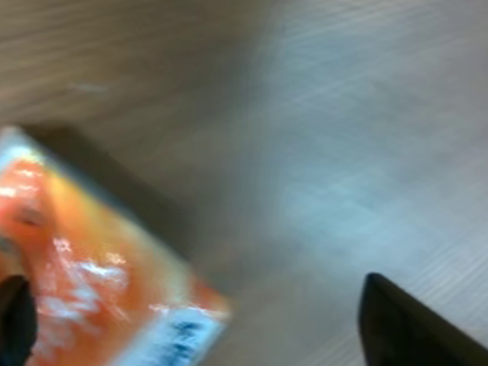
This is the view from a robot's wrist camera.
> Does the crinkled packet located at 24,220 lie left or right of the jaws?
Left
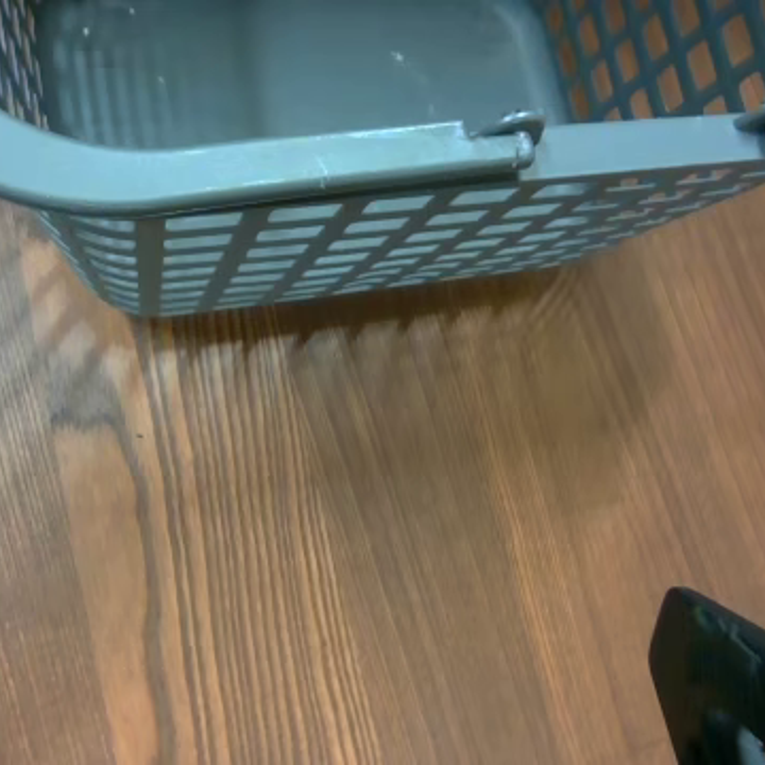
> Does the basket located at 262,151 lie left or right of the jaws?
Left
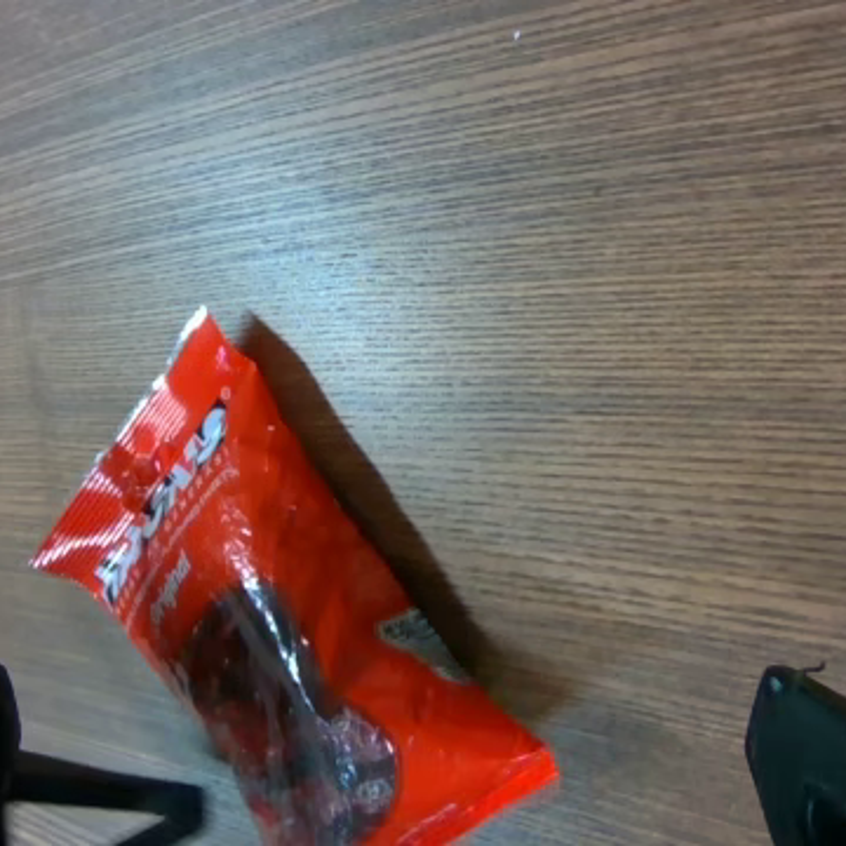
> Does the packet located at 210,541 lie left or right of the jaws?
Left
